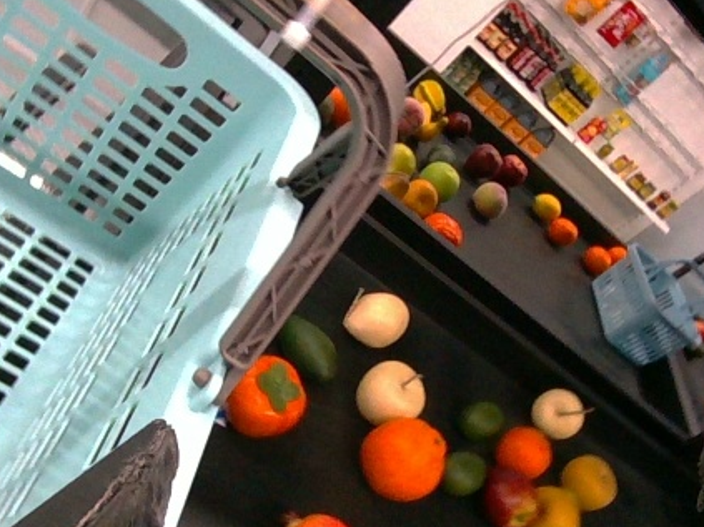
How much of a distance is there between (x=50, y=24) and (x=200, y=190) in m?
0.131

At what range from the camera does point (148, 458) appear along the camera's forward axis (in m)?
0.090

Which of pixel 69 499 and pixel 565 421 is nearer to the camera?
pixel 69 499

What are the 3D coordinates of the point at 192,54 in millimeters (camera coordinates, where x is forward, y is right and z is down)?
(416, -97, -127)

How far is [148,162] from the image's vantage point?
0.446m

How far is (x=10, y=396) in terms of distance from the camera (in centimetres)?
38.5

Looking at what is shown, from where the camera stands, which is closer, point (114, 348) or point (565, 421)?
point (114, 348)

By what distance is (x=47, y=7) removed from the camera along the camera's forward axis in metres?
0.412

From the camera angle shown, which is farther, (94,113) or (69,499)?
(94,113)

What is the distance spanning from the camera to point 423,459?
0.724 m

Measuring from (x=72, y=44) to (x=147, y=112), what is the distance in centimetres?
5.8

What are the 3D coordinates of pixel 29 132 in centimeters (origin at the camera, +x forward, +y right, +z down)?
(44.7, -21.1, -8.6)

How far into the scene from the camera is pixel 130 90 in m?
0.430

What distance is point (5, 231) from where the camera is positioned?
0.451 metres

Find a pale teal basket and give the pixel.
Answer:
(47, 201)

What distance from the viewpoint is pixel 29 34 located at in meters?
0.420

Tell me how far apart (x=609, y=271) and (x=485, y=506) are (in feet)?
3.422

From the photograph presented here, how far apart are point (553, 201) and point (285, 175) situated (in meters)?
1.540
